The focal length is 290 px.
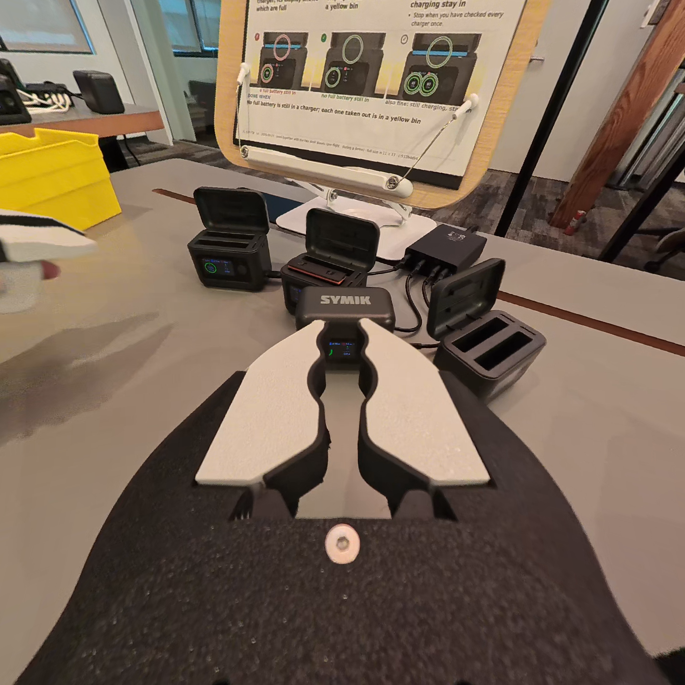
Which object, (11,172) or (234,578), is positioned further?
(11,172)

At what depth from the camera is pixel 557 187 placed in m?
2.89

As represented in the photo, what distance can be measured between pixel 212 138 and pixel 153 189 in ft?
14.10

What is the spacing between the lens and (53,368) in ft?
0.79

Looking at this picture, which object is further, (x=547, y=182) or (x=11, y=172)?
(x=547, y=182)

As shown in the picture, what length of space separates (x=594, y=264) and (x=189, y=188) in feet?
2.26

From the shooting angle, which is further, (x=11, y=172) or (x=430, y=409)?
(x=11, y=172)

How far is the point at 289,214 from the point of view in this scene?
47.2cm

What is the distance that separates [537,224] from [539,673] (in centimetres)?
276.6

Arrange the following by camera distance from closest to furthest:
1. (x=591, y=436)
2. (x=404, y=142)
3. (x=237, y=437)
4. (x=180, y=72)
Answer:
(x=237, y=437), (x=591, y=436), (x=404, y=142), (x=180, y=72)

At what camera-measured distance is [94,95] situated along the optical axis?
0.55 metres

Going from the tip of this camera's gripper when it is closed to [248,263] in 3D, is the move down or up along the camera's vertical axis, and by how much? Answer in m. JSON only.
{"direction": "up", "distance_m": 0.073}

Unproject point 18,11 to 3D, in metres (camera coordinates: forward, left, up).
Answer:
(2.463, 2.775, 2.836)

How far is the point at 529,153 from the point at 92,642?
157.7cm

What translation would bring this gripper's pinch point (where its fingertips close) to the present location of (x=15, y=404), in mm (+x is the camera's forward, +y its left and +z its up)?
(72, 246, -55)

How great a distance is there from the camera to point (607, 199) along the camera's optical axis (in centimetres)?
271.6

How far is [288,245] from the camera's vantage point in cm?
40.7

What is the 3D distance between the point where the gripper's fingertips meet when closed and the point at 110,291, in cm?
31.3

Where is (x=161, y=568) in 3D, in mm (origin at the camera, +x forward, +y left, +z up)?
(47, 29, -37)

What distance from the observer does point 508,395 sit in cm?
23.7

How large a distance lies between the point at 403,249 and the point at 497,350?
8.96 inches

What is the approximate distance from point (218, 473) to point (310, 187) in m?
0.47

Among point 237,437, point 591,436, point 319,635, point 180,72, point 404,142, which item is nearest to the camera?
point 319,635

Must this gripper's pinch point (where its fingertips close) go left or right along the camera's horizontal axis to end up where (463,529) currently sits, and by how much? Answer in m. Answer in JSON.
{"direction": "right", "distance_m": 0.021}

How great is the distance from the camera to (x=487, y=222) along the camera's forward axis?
7.186 feet

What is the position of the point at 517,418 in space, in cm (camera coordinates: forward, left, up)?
(22.2, -13.5, -5.9)

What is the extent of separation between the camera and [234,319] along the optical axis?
29.3 cm
